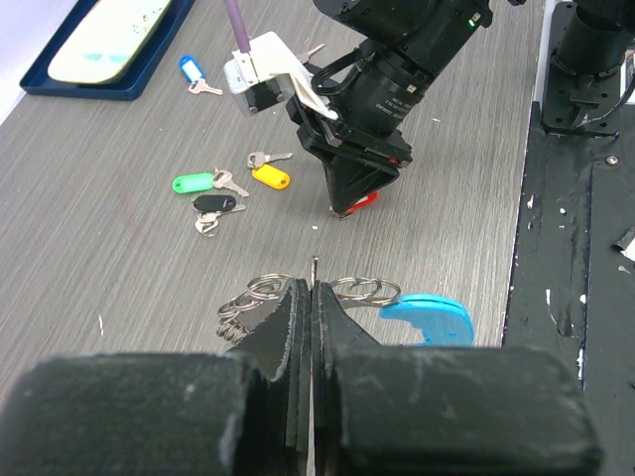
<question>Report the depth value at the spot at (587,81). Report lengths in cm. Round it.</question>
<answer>41 cm</answer>
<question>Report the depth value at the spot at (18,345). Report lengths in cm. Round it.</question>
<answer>40 cm</answer>
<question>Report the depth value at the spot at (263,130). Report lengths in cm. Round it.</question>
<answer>47 cm</answer>
